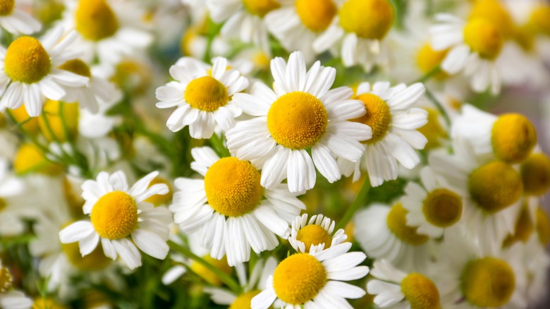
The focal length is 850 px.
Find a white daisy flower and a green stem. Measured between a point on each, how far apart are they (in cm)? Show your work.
White daisy flower: at (299, 125), depth ≈ 13.7 cm
Green stem: at (207, 266), depth ≈ 14.8 cm
Offset in the image plane ≈ 2.9 cm
Depth offset = 14.8 - 13.7 = 1.1 cm
Total distance = √(offset in the image plane² + depth offset²) = √(2.9² + 1.1²) = 3.1 cm
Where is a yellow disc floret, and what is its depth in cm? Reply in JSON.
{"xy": [297, 120], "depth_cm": 13.6}
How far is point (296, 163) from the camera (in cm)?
13.7
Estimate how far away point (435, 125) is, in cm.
18.9
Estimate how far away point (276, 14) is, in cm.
17.5
